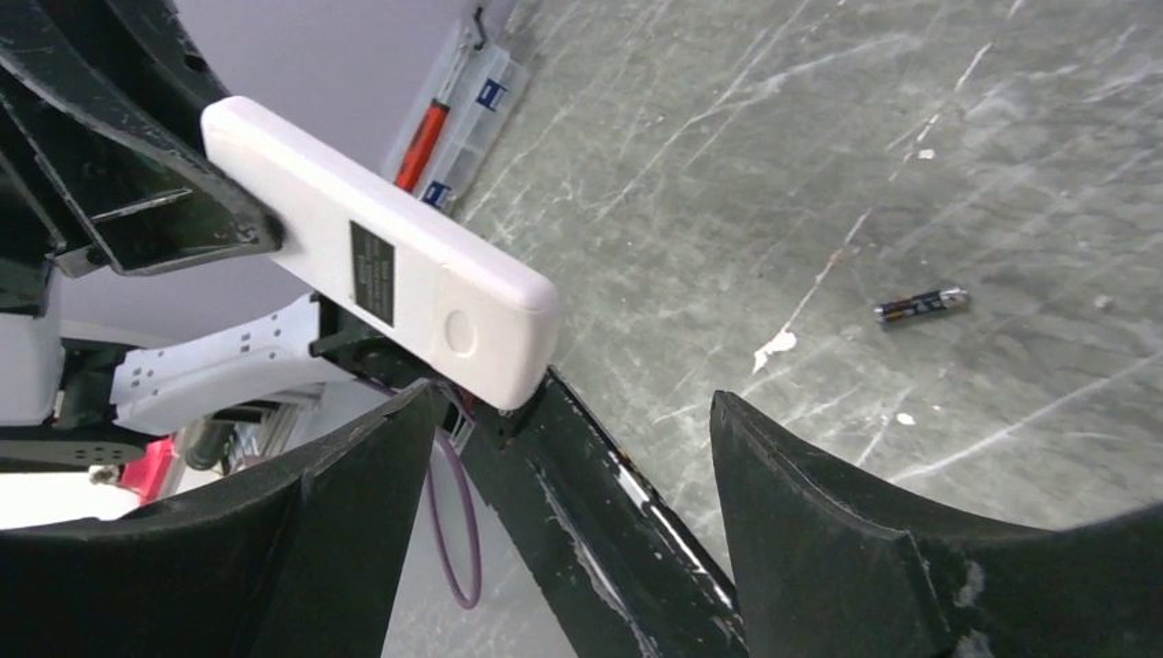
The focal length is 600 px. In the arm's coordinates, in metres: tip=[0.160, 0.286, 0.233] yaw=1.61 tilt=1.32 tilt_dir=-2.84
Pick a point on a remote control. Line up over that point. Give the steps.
Remote control: pixel (468, 309)
Where the gripper would land: (893, 467)
Gap right in the image ≈ -0.033 m
Gap up in the image ≈ 0.030 m
Image right, in the arm's axes = (cos(yaw), sin(yaw)) = (cos(1.61), sin(1.61)) = (-0.039, 0.999)
Image up, in the arm's axes = (-sin(yaw), cos(yaw)) = (-0.999, -0.039)
Move = gap right × image right + gap up × image up = -0.033 × (-0.039, 0.999) + 0.030 × (-0.999, -0.039) = (-0.029, -0.034) m
Target = tip + move = (0.160, 0.286) + (-0.029, -0.034) = (0.131, 0.252) m
Length of the move = √((-0.029)² + (-0.034)²) = 0.045 m
Already lined up (within 0.02 m)? 0.045 ≥ 0.02, so no
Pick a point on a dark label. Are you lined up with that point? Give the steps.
Dark label: pixel (370, 272)
Where the gripper would land: (893, 467)
Gap right in the image ≈ -0.061 m
Gap up in the image ≈ 0.045 m
Image right, in the arm's axes = (cos(yaw), sin(yaw)) = (cos(1.61), sin(1.61)) = (-0.039, 0.999)
Image up, in the arm's axes = (-sin(yaw), cos(yaw)) = (-0.999, -0.039)
Move = gap right × image right + gap up × image up = -0.061 × (-0.039, 0.999) + 0.045 × (-0.999, -0.039) = (-0.043, -0.063) m
Target = tip + move = (0.160, 0.286) + (-0.043, -0.063) = (0.117, 0.223) m
Length of the move = √((-0.043)² + (-0.063)²) = 0.076 m
Lined up (within 0.02 m)? 0.076 ≥ 0.02, so no
